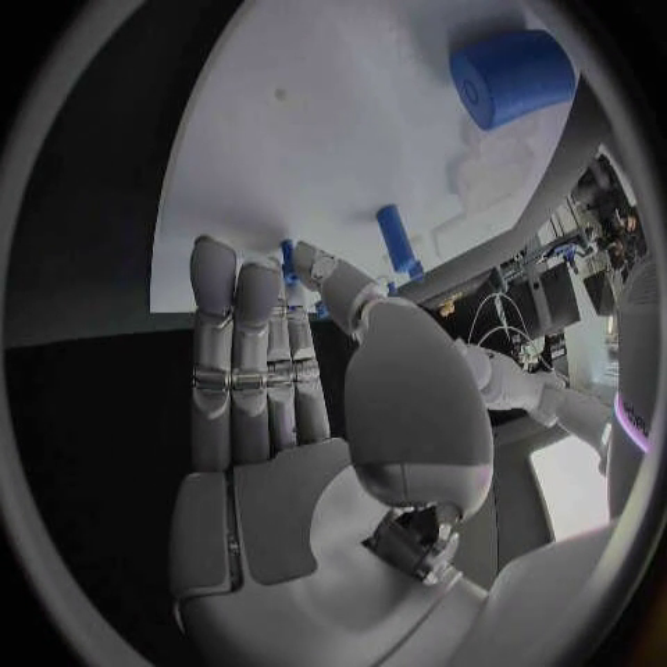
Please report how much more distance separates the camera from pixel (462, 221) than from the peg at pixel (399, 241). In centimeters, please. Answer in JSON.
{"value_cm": 6.3}
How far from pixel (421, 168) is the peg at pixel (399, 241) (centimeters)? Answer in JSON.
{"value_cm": 4.8}
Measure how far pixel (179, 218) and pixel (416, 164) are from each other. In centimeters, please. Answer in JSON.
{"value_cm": 14.4}
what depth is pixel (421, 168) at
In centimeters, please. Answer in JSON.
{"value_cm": 10.1}
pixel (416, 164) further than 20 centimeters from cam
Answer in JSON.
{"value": false}
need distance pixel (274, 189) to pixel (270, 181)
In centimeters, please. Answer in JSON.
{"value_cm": 0.6}
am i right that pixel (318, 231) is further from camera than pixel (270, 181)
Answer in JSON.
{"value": true}
